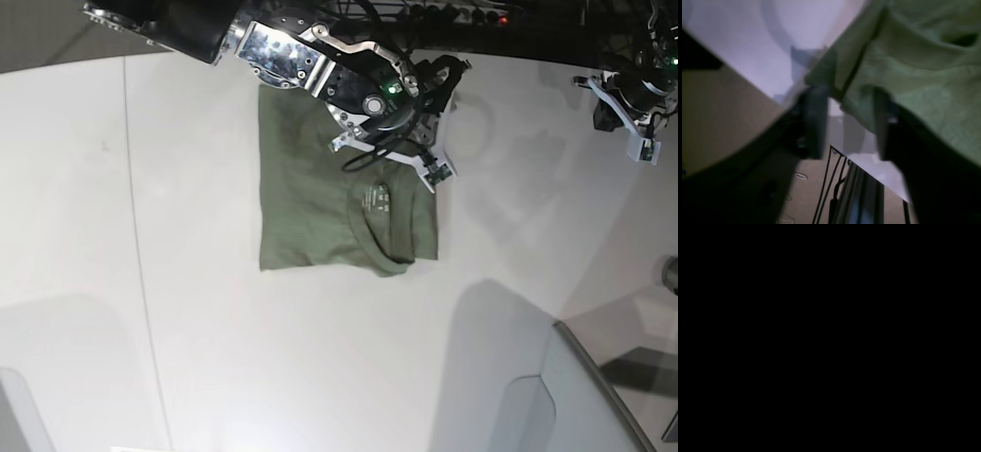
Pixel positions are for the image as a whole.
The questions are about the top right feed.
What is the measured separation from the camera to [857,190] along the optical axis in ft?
0.89

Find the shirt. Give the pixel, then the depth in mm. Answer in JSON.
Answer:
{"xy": [944, 93], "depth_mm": 127}

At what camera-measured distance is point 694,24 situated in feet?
0.62

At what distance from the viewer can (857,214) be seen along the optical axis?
0.779ft

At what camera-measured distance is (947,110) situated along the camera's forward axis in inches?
5.10

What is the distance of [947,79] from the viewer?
123 mm

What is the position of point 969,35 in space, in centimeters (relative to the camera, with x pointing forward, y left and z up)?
(11.0, -9.7, 5.4)

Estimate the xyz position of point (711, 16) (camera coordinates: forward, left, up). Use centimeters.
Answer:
(17.9, 11.7, 9.5)

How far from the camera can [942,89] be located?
0.415 ft

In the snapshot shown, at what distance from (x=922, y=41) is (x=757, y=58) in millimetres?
153

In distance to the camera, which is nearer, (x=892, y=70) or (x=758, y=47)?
(x=892, y=70)

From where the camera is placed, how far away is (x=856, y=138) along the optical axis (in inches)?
7.18

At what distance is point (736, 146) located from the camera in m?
1.27

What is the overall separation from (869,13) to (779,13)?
0.281 ft

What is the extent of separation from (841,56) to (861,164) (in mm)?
121

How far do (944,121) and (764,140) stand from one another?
0.13m

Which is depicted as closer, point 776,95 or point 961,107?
point 961,107
